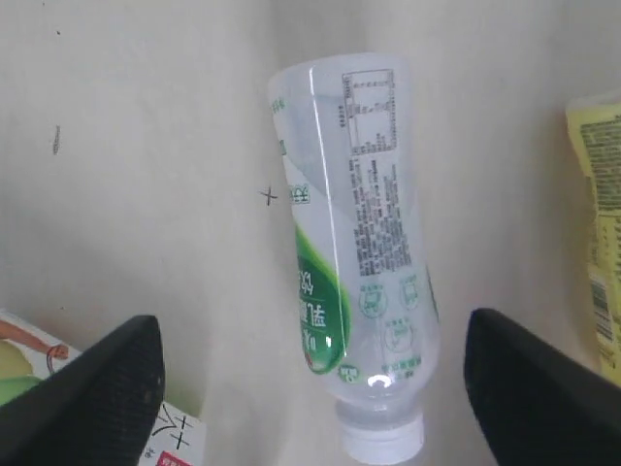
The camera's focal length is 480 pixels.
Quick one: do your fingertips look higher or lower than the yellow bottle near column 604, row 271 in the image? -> The fingertips are lower in the image.
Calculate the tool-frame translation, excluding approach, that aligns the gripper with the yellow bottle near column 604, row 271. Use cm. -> Go 15.0 cm right and 3.9 cm down.
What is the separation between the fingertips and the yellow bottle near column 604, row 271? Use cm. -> 19.4 cm, roughly.
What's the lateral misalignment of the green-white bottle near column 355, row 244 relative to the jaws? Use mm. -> 17 mm right, approximately.
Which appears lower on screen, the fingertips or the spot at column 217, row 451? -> The spot at column 217, row 451 is lower in the photo.
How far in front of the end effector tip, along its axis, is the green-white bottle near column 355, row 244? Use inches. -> Approx. 2.8 in.
